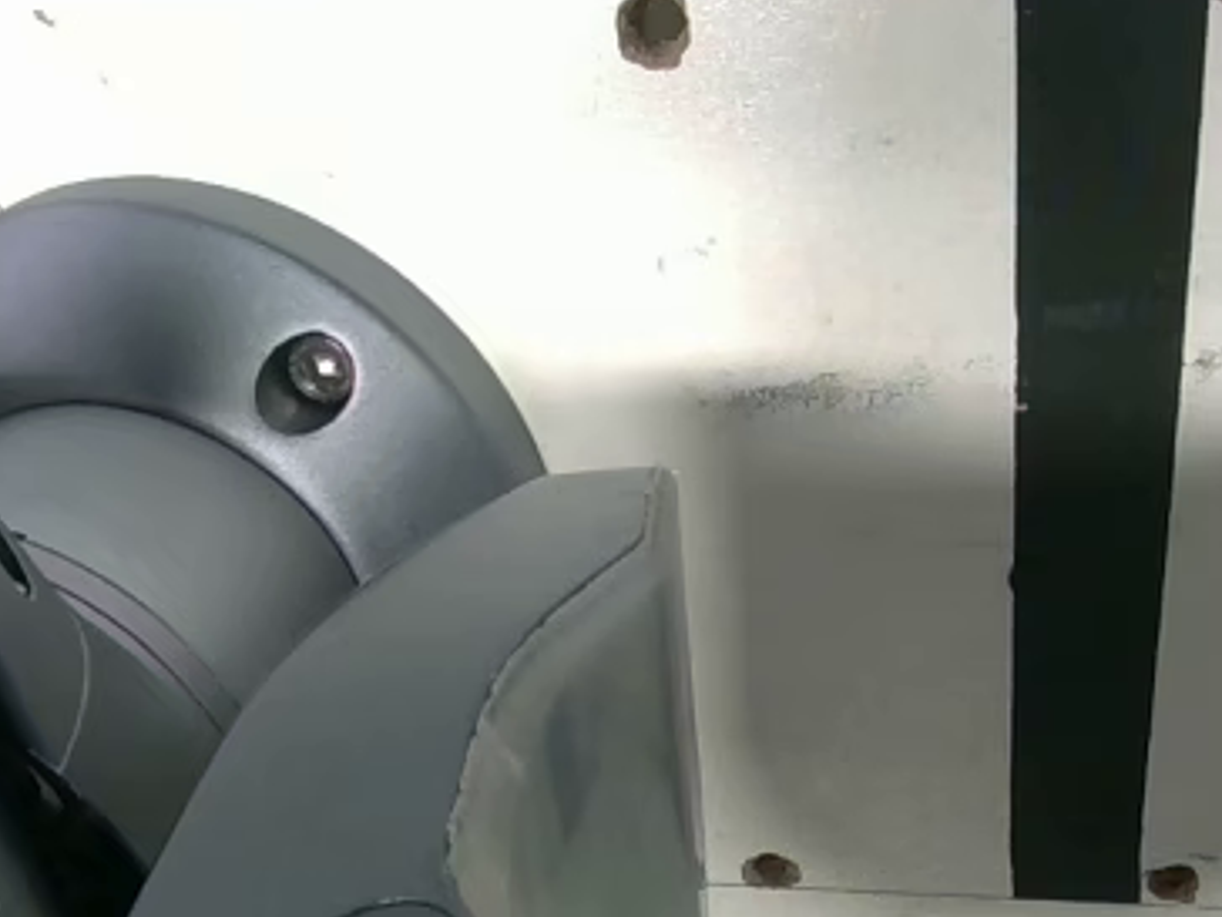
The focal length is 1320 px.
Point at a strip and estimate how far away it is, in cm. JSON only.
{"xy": [1099, 401], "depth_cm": 16.6}
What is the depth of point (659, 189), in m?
0.16
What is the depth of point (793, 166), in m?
0.16
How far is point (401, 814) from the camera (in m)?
0.08
